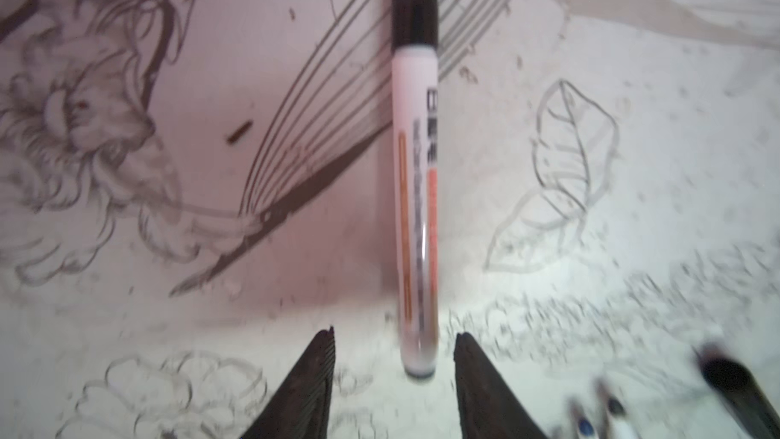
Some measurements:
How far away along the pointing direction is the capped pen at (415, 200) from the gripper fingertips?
1.8 cm
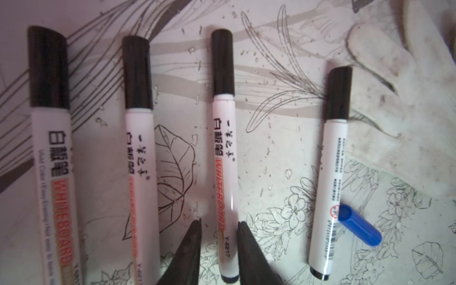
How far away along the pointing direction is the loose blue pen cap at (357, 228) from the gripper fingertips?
1.6 cm
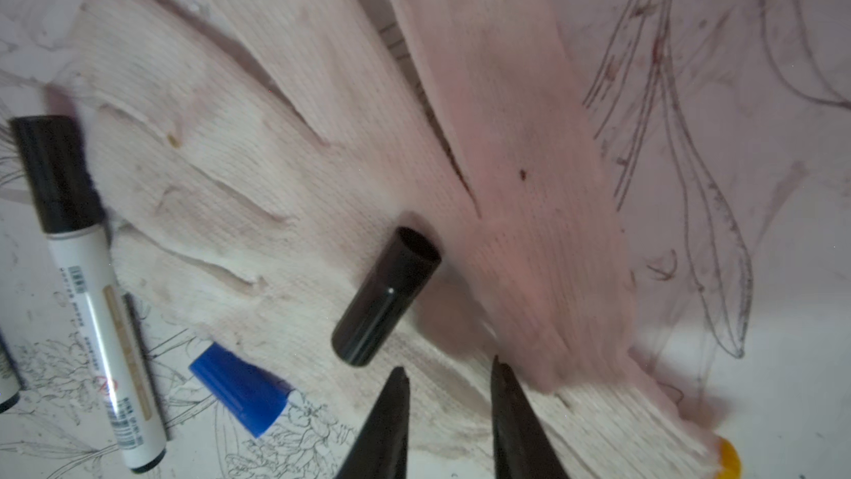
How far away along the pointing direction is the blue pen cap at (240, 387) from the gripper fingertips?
1.7 cm
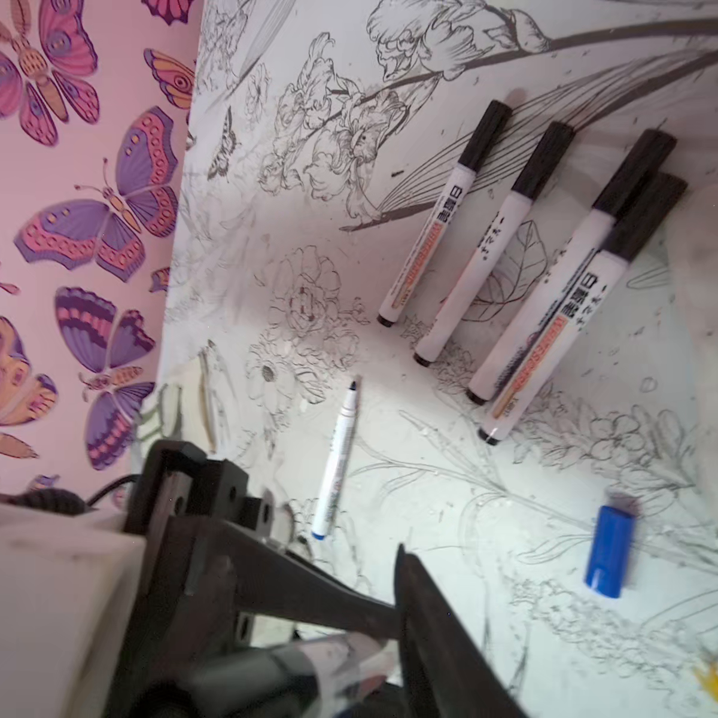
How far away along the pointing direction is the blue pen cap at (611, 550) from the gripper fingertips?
6.0 cm
